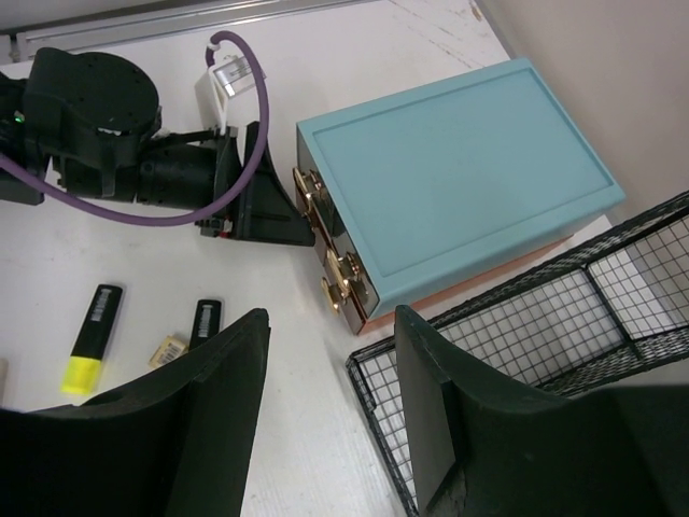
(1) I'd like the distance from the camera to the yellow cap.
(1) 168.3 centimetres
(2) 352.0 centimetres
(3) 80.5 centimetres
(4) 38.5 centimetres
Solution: (4)
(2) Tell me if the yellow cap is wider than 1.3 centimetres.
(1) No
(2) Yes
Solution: (2)
